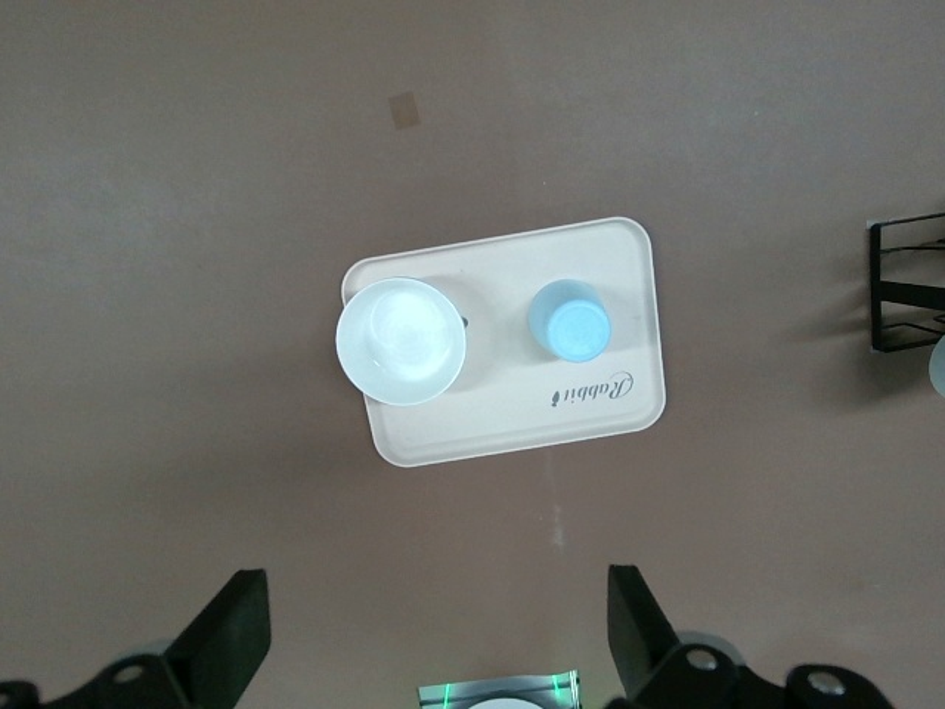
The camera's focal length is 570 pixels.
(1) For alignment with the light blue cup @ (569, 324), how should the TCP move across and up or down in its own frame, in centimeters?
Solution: right: 8.9 cm / up: 6.5 cm
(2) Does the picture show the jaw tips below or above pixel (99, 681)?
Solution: above
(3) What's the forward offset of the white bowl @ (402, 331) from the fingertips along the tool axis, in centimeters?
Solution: ~40.5 cm
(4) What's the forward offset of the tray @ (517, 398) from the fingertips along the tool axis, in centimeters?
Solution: ~43.0 cm
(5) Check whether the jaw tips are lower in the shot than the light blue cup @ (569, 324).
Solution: yes
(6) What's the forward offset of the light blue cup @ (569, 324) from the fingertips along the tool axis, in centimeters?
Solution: ~33.7 cm
